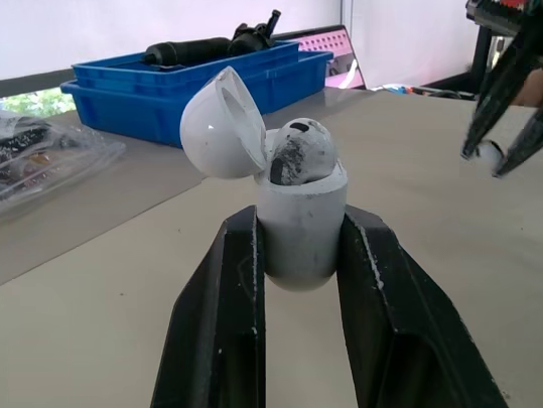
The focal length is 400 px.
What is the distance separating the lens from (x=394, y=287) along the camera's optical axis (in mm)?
65

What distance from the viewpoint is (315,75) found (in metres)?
0.638

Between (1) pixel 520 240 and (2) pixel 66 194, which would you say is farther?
(2) pixel 66 194

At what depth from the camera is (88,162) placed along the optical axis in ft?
1.239

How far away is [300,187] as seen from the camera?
3.06 inches

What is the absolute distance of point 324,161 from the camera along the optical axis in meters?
0.079

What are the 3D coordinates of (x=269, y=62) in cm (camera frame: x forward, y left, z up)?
(54.1, 0.2, 19.4)

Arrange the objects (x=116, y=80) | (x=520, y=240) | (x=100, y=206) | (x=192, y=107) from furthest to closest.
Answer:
(x=116, y=80) > (x=100, y=206) > (x=520, y=240) > (x=192, y=107)

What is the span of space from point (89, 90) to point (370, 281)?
1.627 ft

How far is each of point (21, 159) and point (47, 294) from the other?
0.572 feet

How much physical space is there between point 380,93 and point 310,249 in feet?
2.013

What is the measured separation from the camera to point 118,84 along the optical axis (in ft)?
1.494

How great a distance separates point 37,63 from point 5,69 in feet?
0.176

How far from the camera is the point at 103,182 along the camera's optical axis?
0.368 meters

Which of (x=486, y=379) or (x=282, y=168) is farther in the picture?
(x=282, y=168)

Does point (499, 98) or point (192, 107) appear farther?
point (499, 98)

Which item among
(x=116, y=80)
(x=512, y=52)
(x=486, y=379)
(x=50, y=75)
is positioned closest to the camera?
(x=486, y=379)

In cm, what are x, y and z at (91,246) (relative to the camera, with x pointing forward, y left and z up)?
(27.4, 12.5, -2.9)

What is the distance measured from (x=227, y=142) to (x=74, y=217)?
282 millimetres

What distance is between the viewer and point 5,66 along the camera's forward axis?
0.658m

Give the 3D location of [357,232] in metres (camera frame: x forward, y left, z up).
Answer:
(0.079, -0.017, -0.006)

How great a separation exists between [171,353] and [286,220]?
32 mm

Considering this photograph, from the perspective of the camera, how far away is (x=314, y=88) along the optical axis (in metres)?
0.649
